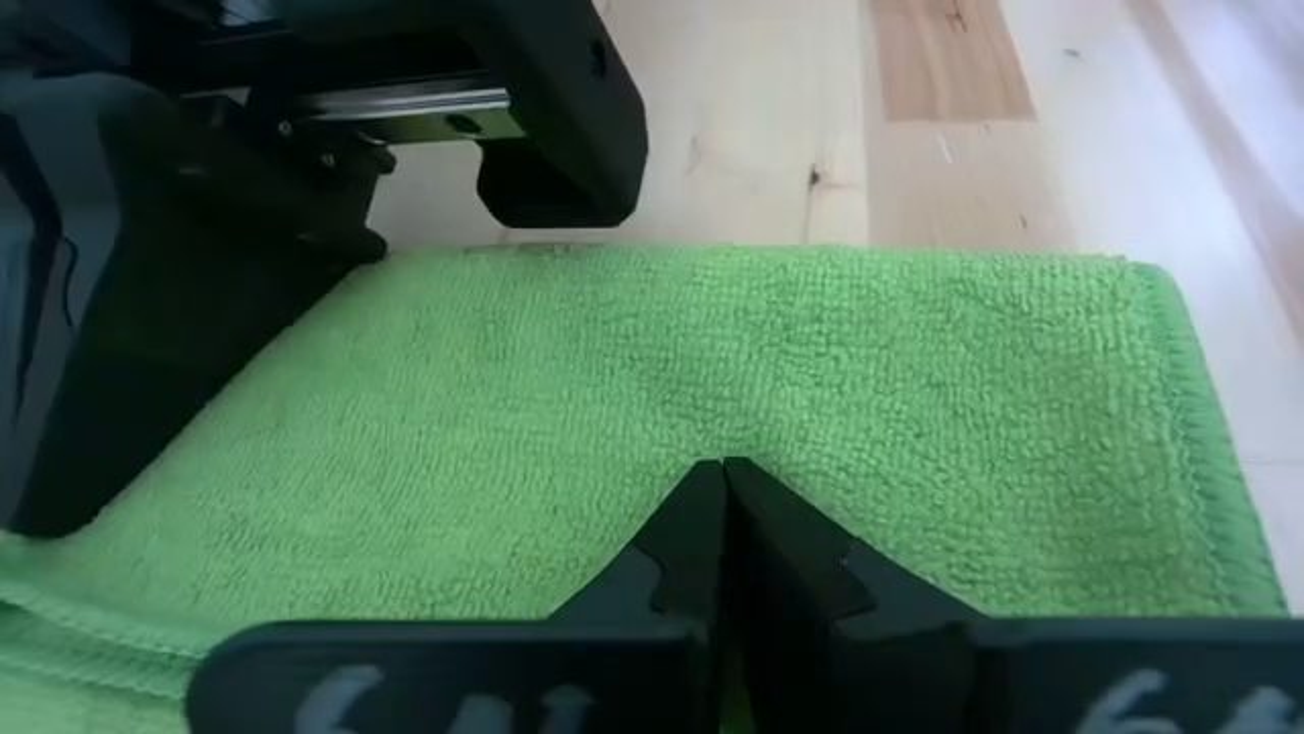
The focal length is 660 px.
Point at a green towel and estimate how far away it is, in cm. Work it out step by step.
Pixel: (816, 427)
Edge pixels: (100, 514), (1212, 394)
Size in pixels = sqrt((1212 - 100)^2 + (514 - 394)^2) = 1118 px
True size: about 19.3 cm
Depth = focal length * true size / size in pixels = 660 * 19.3 / 1118 = 11.4 cm
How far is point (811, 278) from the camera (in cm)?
12.6
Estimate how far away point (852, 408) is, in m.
0.113
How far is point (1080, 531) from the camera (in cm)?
9.8
